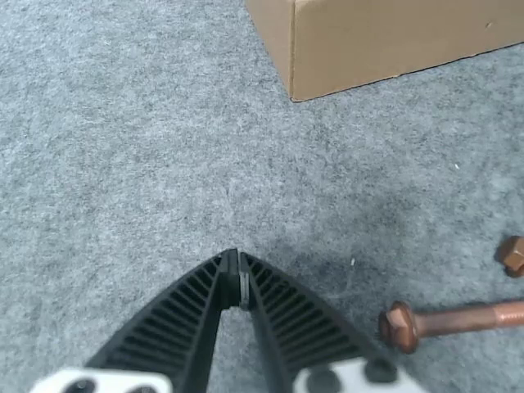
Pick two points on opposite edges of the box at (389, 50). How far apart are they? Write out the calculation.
Real size ≈ 14.0 cm
Opposite edges: (268, 50), (490, 50)
Size in the image = 490 − 268 = 222 px
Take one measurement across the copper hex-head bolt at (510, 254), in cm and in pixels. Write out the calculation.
Real size ≈ 1.7 cm
Opposite edges: (510, 237), (510, 275)
Size in the image = 275 − 237 = 38 px
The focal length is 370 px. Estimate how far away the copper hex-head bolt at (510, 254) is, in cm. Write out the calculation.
Depth = focal length × real size ÷ size in the image = 370 × 1.7 ÷ 38 = 16.6 cm
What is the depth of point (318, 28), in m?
0.187
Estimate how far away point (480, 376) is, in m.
0.152
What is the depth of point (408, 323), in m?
0.147
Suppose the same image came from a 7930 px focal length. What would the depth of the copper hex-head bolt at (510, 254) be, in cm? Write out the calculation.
Depth = focal length × real size ÷ size in the image = 7930 × 1.7 ÷ 38 = 354.8 cm
